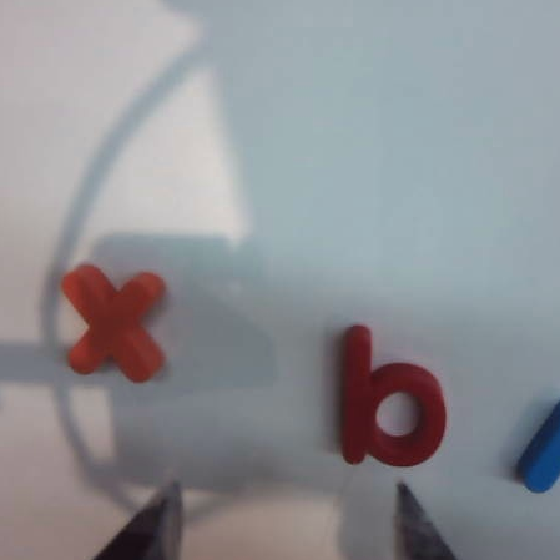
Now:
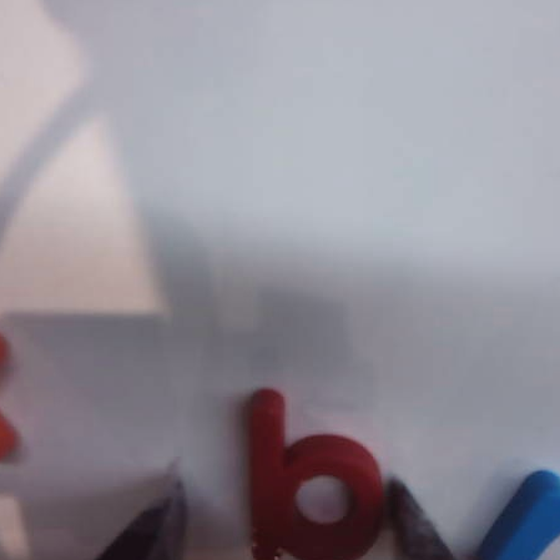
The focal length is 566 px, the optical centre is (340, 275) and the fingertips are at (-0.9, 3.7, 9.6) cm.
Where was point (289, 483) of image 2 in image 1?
[372, 401]
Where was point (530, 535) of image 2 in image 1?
out of view
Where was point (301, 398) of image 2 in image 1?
[384, 332]
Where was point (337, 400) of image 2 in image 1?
[411, 336]
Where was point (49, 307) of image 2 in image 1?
[197, 259]
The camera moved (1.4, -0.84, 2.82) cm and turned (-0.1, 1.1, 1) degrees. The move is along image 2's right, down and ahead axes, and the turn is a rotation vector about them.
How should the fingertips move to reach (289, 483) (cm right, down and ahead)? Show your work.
Match in image 1: (372, 401)
Lens distortion: small
With the camera's turn undone = (372, 401) rotated by (0.1, -1.1, -1) degrees = (363, 399)
Parallax in y = 399 - 483 = -84 px
Pixels from centre = 399 - 275 = 124 px
Depth = (focal length * move down - pixels from centre * move ahead) / parallax = (566 * (-0.84) - 124 * 2.82) / (-84) = (-475.44 - 349.68) / (-84) = -825.12 / (-84) = 9.8 cm
Right of the camera = (x - centre x) * depth / focal length = (289 - 340) * 9.8 / 566 = -0.9 cm
Down from the camera = (y - centre y) * depth / focal length = (483 - 275) * 9.8 / 566 = 3.6 cm
From the fingertips = (right, down, depth) - fingertips = (-0.9, 3.6, 9.8) - (-0.9, 3.7, 9.6) = (0.0, -0.1, 0.2) cm
Between the fingers? yes
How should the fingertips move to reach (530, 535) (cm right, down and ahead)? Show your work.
Match in image 1: out of view, so can't triangulate
Estimated depth ≈ 9.9 cm
Right of the camera = (x - centre x) * depth / focal length = (530 - 340) * 9.9 / 566 = 3.3 cm
Down from the camera = (y - centre y) * depth / focal length = (535 - 275) * 9.9 / 566 = 4.5 cm
From the fingertips = (right, down, depth) - fingertips = (3.3, 4.5, 9.9) - (-0.9, 3.7, 9.6) = (4.2, 0.8, 0.3) cm
Between the fingers? maybe
